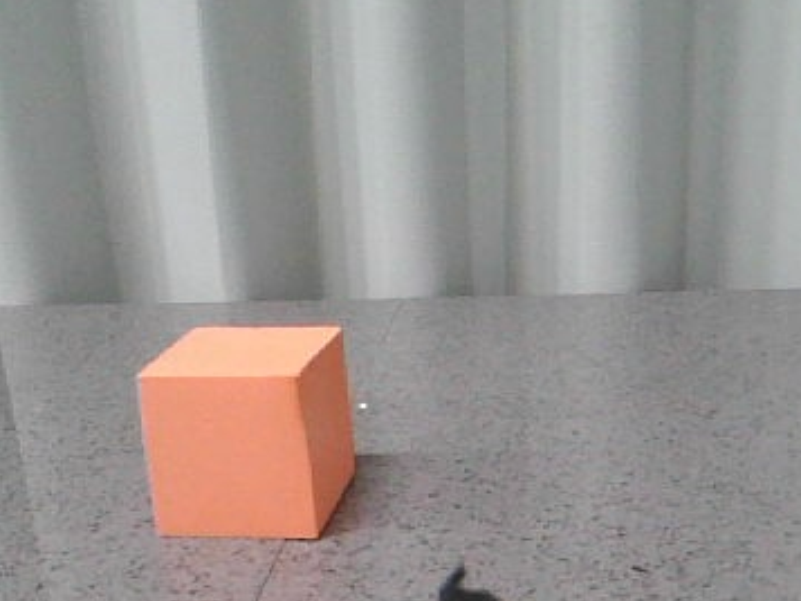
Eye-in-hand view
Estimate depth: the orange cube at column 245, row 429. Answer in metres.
~0.383 metres

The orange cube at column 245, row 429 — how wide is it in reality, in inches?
~3.2 inches

